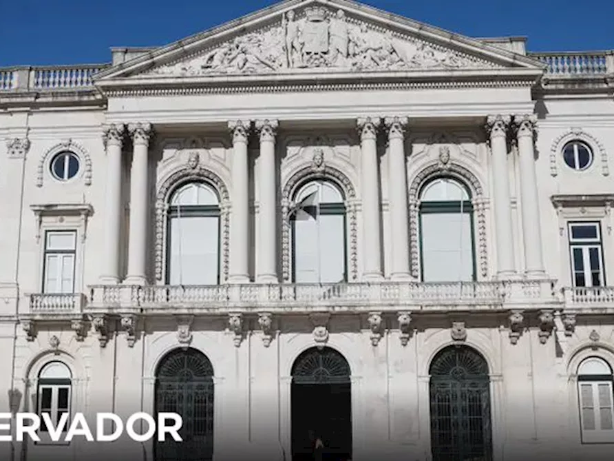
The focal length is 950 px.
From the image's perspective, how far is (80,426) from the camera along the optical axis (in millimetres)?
29051

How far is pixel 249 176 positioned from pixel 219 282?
140 inches

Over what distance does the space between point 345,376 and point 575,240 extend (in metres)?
8.48

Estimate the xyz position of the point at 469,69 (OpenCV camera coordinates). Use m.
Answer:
(5.14, -5.08, 29.90)

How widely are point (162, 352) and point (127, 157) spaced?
21.6 feet

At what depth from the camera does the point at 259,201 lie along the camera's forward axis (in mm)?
30043

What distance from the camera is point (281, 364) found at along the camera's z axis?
28.6 meters

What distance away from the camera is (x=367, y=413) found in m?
28.0

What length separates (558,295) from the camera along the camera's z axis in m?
28.9

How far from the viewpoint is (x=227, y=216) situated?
101 ft

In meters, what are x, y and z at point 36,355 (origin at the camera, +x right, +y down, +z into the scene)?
(-8.49, 3.93, 29.80)

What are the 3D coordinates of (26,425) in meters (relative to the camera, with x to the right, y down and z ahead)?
(-8.67, 6.02, 29.38)

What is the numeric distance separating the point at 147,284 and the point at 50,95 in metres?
7.39

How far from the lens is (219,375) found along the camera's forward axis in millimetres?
28629

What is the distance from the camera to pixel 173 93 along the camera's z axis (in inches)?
1199

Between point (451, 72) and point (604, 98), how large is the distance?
17.3 feet

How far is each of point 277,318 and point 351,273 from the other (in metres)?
3.00

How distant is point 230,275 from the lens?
29158 mm
